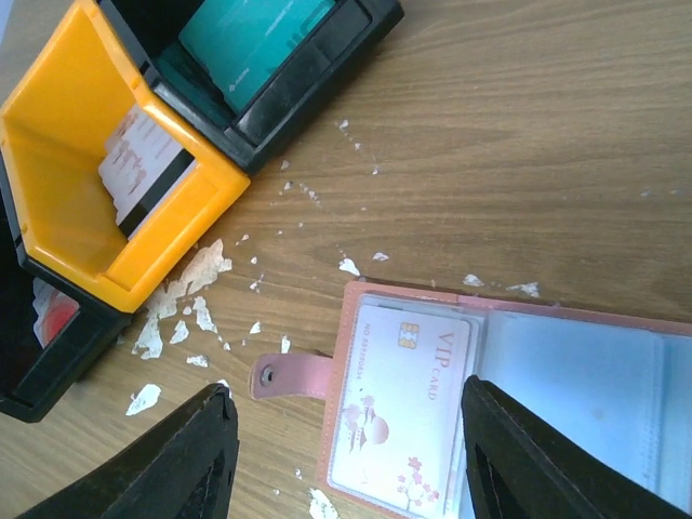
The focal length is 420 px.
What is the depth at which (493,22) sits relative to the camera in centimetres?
21.7

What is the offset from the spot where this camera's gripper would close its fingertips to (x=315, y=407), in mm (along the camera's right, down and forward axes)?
(-18, 44, 128)

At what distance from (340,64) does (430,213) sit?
9.7cm

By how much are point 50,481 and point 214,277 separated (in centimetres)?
21.6

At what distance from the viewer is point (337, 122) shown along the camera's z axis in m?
0.253

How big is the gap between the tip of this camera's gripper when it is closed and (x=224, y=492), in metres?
0.032

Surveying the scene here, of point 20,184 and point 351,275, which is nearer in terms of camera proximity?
point 351,275

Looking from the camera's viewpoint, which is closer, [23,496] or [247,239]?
[247,239]

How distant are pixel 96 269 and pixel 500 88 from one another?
25.4cm

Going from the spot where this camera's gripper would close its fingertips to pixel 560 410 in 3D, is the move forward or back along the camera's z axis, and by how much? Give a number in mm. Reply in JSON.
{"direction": "forward", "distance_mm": 64}

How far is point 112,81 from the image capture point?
1.023ft

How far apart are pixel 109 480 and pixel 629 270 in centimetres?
18.4

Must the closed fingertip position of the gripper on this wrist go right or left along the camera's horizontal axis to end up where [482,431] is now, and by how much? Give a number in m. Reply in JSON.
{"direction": "right", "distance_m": 0.027}

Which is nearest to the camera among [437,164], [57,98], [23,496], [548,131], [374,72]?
[548,131]

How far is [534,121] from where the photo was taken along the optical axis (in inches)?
7.76

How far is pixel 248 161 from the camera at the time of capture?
9.34 inches

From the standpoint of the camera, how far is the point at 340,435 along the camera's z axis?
20.4 centimetres

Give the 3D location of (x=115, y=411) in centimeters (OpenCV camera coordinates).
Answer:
(-16.7, 10.8, 30.1)

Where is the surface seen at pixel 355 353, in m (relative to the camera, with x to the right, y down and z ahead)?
(0.004, 0.045, 0.208)

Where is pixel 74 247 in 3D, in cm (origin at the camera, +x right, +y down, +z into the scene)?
(-17.0, -0.9, 26.0)

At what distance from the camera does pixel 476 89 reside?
0.215 meters

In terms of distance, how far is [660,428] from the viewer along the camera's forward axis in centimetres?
14.5

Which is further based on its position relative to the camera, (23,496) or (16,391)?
(23,496)

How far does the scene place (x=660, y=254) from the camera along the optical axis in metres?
0.164

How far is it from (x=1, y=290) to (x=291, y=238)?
0.868 ft

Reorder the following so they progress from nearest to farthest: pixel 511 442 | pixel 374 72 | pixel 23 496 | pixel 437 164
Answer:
pixel 511 442, pixel 437 164, pixel 374 72, pixel 23 496

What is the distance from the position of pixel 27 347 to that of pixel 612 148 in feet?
1.361
